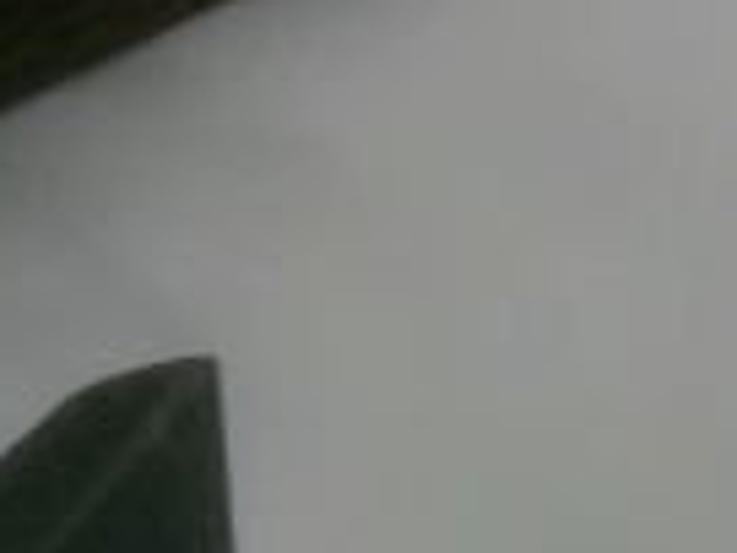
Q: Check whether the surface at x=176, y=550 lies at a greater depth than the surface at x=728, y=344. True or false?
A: false
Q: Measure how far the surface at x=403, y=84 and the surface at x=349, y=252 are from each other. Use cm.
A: 8.4 cm
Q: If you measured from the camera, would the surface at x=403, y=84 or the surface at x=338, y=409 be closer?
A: the surface at x=338, y=409
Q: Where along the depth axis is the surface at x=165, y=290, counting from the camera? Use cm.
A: 33.2 cm
